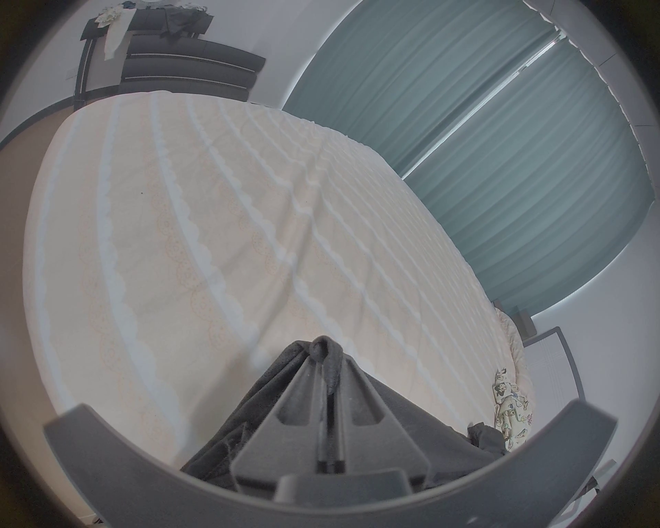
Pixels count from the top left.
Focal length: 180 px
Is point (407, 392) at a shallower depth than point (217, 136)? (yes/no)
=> Yes.
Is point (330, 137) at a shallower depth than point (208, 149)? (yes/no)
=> No.
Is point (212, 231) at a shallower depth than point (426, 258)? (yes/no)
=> Yes.
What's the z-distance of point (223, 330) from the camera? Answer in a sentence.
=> Point (223, 330) sits about 12.1 centimeters away.
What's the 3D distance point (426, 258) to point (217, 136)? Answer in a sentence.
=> It comes to 58.3 centimeters.
